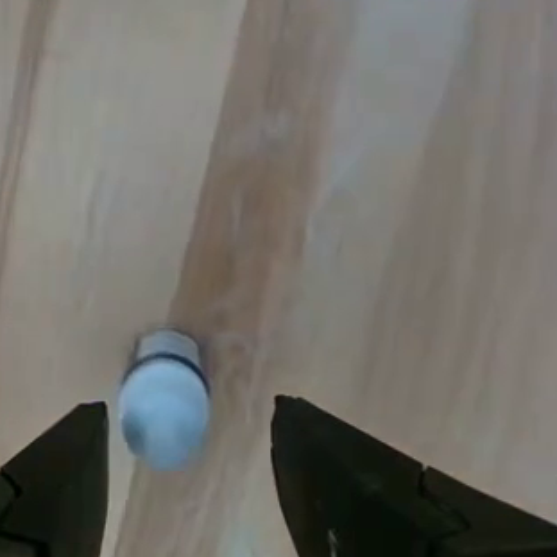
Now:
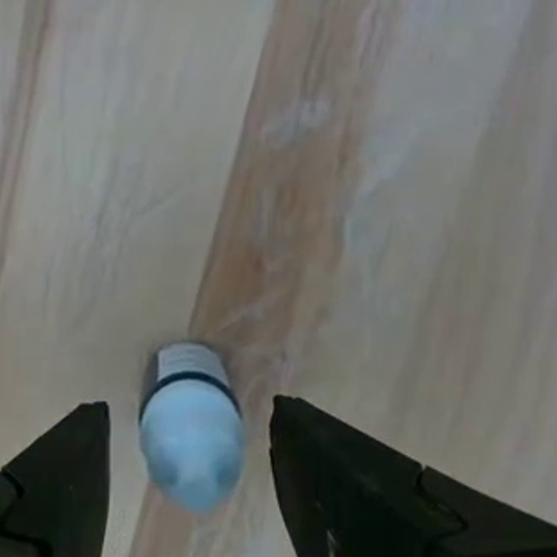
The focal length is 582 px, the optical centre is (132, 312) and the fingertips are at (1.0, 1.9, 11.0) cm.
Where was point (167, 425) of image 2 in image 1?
[142, 397]
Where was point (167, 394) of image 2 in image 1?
[145, 372]
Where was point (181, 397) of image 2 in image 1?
[156, 374]
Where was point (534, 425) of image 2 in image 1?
[484, 405]
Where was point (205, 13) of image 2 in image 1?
[178, 41]
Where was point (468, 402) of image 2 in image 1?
[422, 383]
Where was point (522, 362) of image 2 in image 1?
[470, 348]
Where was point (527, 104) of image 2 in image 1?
[467, 113]
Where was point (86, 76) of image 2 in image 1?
[75, 98]
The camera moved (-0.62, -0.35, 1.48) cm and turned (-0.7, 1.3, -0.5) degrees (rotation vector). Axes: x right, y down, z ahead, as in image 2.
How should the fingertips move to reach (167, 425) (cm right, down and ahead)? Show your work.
In image 1: (142, 397)
Lens distortion: small
Corrected for the turn = (142, 397) rotated by (0.7, -1.3, 0.5) degrees = (128, 390)
Parallax in x = 128 − 167 = -39 px
Pixels from centre = 128 − 132 = -4 px
Depth = (focal length × move right − pixels from centre × move ahead) ÷ parallax = (582 × (-0.62) − (-4) × 1.48) ÷ (-39) = (-360.84 − (-5.92)) ÷ (-39) = -354.92 ÷ (-39) = 9.1 cm
Right of the camera = (x − centre x) × depth ÷ focal length = (167 − 132) × 9.1 ÷ 582 = 0.5 cm
Down from the camera = (y − centre y) × depth ÷ focal length = (425 − 312) × 9.1 ÷ 582 = 1.8 cm
From the fingertips = (right, down, depth) − fingertips = (0.5, 1.8, 9.1) − (1.0, 1.9, 11.0) = (-0.5, -0.1, -1.9) cm
Between the fingers? yes
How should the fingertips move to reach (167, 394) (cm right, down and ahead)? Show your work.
In image 1: (145, 372)
Lens distortion: small
Corrected for the turn = (145, 372) rotated by (0.7, -1.3, 0.5) degrees = (131, 365)
Parallax in x = 131 − 167 = -36 px
Pixels from centre = 131 − 132 = -1 px
Depth = (focal length × move right − pixels from centre × move ahead) ÷ parallax = (582 × (-0.62) − (-1) × 1.48) ÷ (-36) = (-360.84 − (-1.48)) ÷ (-36) = -359.36 ÷ (-36) = 10.0 cm
Right of the camera = (x − centre x) × depth ÷ focal length = (167 − 132) × 10.0 ÷ 582 = 0.6 cm
Down from the camera = (y − centre y) × depth ÷ focal length = (394 − 312) × 10.0 ÷ 582 = 1.4 cm
From the fingertips = (right, down, depth) − fingertips = (0.6, 1.4, 10.0) − (1.0, 1.9, 11.0) = (-0.4, -0.5, -1.0) cm
Between the fingers? yes
